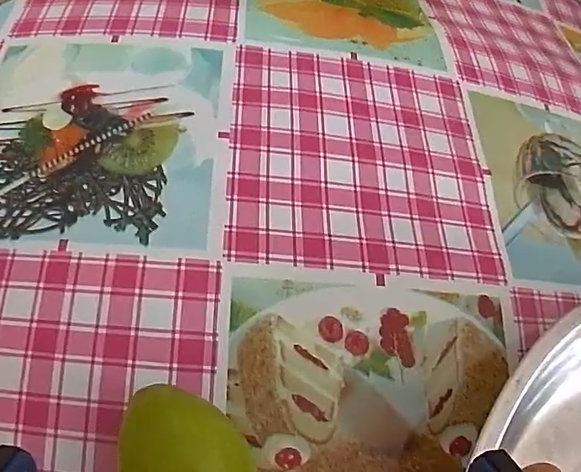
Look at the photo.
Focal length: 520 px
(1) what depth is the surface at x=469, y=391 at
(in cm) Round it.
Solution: I'd estimate 18cm.
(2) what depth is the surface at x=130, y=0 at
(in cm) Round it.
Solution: I'd estimate 26cm.
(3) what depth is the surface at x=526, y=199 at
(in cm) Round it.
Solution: I'd estimate 24cm.
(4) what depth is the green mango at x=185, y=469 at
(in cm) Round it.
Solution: I'd estimate 12cm.
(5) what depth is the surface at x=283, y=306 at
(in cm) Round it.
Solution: I'd estimate 18cm.
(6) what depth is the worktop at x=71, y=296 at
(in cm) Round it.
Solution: I'd estimate 17cm.
